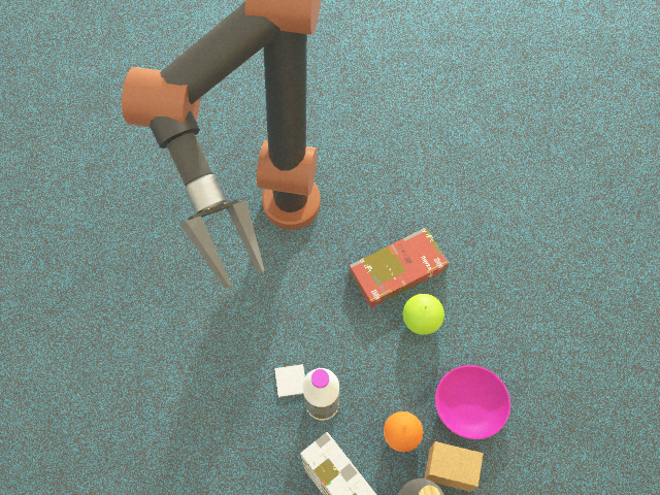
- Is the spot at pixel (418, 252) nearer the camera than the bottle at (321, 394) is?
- no
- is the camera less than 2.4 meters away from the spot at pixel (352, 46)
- yes
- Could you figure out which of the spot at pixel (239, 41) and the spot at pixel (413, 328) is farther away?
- the spot at pixel (413, 328)
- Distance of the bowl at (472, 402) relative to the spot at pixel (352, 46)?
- 0.86 meters
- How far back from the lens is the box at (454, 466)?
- 1.32 meters
